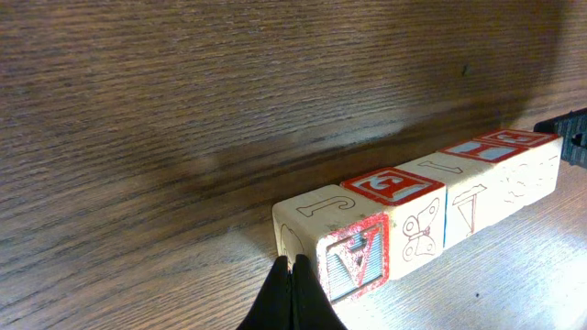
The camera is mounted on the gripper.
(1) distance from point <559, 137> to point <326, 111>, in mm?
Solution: About 128 mm
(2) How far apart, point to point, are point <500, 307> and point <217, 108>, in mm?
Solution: About 265 mm
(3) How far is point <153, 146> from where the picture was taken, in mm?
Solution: About 89 mm
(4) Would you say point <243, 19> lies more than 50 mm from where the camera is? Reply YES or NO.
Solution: YES
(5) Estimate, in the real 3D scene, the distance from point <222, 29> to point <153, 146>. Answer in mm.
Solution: About 41 mm
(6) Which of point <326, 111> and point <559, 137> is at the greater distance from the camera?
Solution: Point <559, 137>
